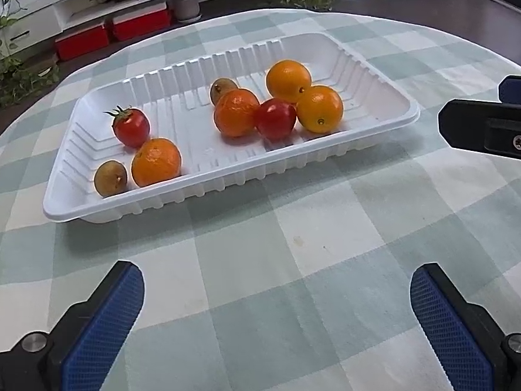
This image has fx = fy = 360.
Question: If the wrist camera were aimed at the red tomato located at (276, 118), which way should it pan to aim at the small brown fruit located at (110, 177), left or right? Format: JSON
Answer: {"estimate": "left"}

Question: Suppose someone rolled the red tomato located at (276, 118) directly at the small brown fruit located at (110, 177). Would it head toward the right or left of the photo? Format: JSON
Answer: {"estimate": "left"}

Question: To centre the white tray located at (171, 97) by extending the frame, which side should I extend, left or right? Format: JSON
Answer: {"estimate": "left"}

